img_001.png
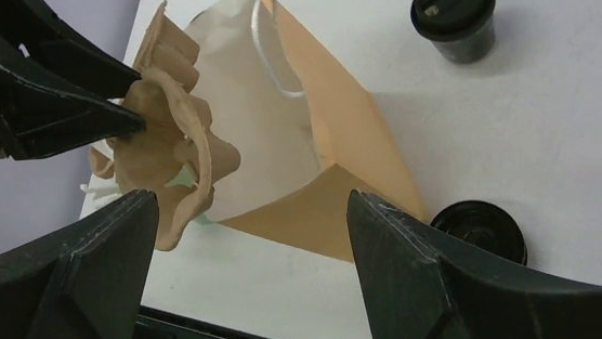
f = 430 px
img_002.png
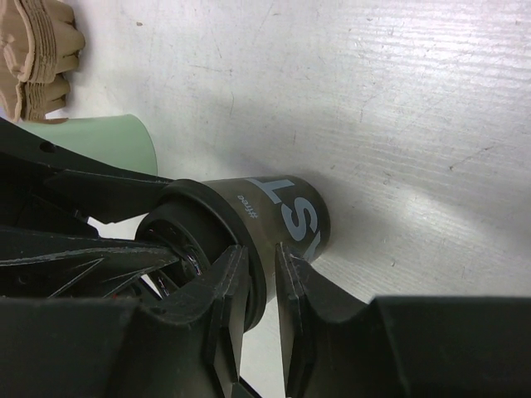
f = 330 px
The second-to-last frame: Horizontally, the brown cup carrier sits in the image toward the left.
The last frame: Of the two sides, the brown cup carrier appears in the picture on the left.
